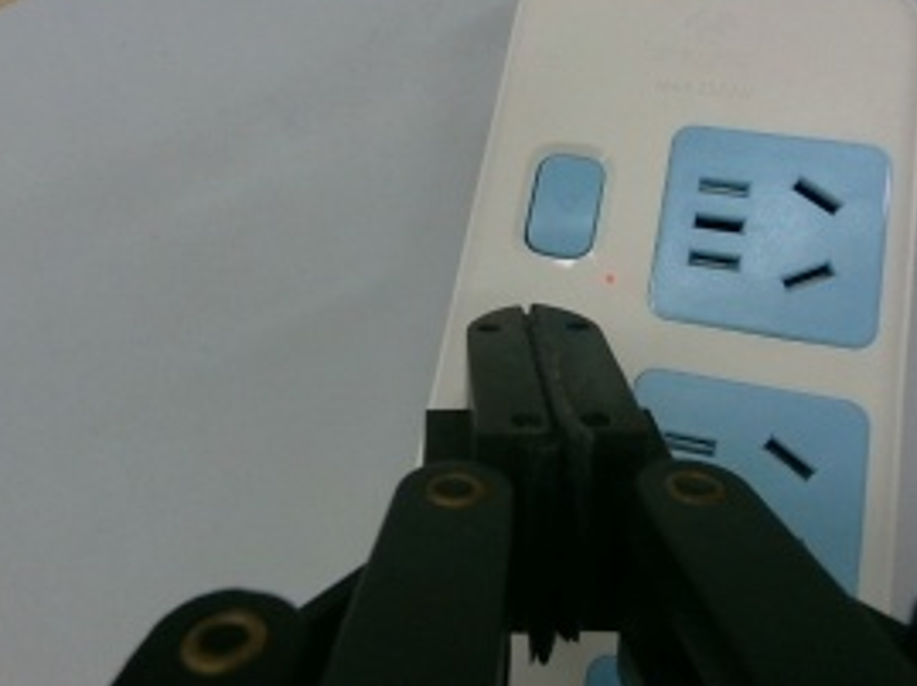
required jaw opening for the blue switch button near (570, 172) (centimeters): 1.1
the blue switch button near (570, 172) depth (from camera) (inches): 4.9
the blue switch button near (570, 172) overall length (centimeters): 1.8
